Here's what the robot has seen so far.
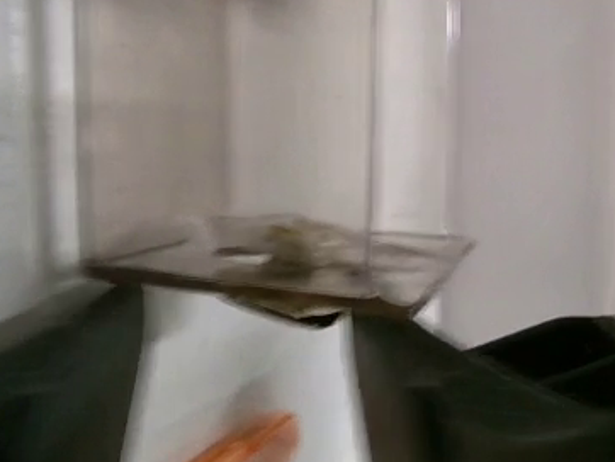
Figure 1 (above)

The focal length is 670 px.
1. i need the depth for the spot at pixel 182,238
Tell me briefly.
It's about 17.4 cm away.
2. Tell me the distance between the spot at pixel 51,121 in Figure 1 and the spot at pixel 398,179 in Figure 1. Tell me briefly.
Around 30.7 cm.
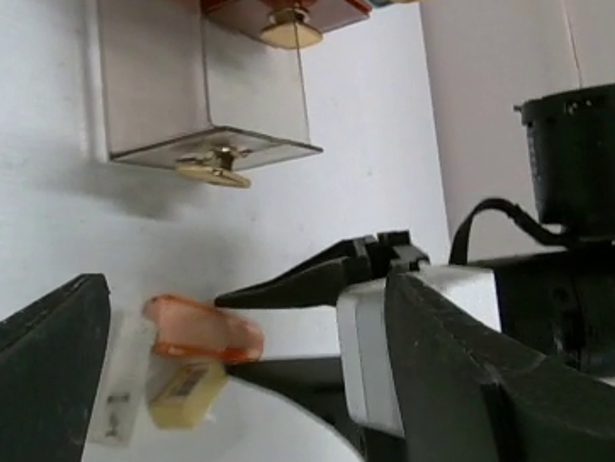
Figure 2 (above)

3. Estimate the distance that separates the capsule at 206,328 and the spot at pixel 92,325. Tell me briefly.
Around 18.6 cm.
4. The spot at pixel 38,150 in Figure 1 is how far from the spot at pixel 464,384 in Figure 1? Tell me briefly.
approx 9.0 cm
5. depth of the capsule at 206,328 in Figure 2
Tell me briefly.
Estimated at 32.1 cm.
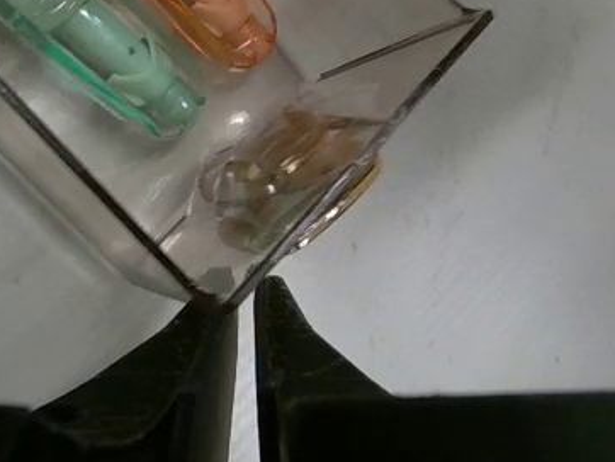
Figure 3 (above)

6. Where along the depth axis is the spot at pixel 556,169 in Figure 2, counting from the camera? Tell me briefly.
Roughly 27.3 cm.
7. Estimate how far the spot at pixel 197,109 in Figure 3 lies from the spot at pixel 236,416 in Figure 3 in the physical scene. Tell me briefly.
I'd say 8.2 cm.
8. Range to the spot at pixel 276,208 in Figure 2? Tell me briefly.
Estimated at 41.6 cm.
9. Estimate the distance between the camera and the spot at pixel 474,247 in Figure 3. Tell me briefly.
Close to 22.0 cm.
